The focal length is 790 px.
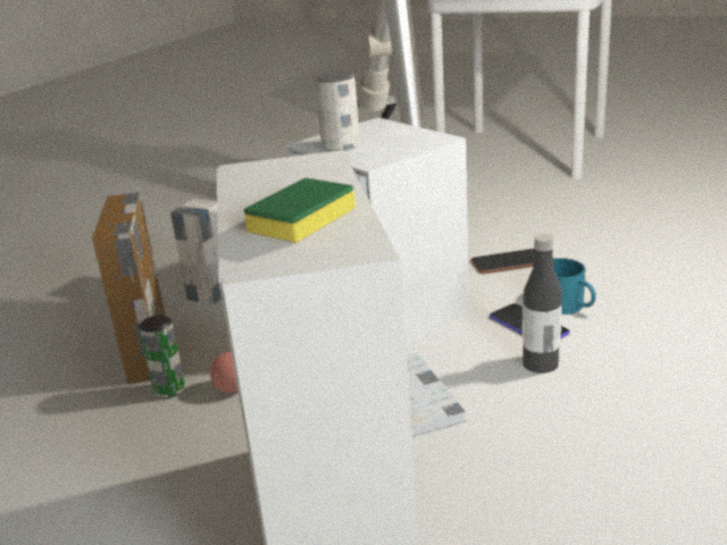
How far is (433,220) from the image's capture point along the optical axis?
1.360 m

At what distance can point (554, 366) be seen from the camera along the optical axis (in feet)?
4.267

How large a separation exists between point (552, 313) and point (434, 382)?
0.216m

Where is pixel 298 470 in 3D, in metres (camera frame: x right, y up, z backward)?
(-0.064, -0.194, -0.777)

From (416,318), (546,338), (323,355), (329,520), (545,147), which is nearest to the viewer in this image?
(323,355)

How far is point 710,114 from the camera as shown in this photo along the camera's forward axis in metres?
2.555

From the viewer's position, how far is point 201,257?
1.567m

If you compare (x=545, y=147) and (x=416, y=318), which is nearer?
(x=416, y=318)

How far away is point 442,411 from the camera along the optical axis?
1.196m

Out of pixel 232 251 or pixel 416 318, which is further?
pixel 416 318

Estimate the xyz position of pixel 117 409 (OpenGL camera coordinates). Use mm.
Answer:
(-403, -225, -1300)

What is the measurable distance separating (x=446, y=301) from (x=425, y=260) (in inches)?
4.37

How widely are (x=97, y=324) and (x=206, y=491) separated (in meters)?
0.599

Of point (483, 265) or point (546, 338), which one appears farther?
point (483, 265)

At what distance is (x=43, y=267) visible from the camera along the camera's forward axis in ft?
6.066

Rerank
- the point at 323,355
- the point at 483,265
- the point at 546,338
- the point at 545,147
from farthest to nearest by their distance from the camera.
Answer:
the point at 545,147 > the point at 483,265 > the point at 546,338 > the point at 323,355

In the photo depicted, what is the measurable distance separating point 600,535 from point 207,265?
91.2 centimetres

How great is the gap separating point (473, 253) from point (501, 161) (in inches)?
24.97

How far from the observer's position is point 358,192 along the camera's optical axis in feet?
2.838

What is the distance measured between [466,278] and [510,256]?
0.871 ft

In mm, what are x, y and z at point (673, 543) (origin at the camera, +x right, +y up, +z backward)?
(373, -326, -954)

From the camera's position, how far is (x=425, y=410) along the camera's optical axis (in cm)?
120.2

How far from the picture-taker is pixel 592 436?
114.5 centimetres
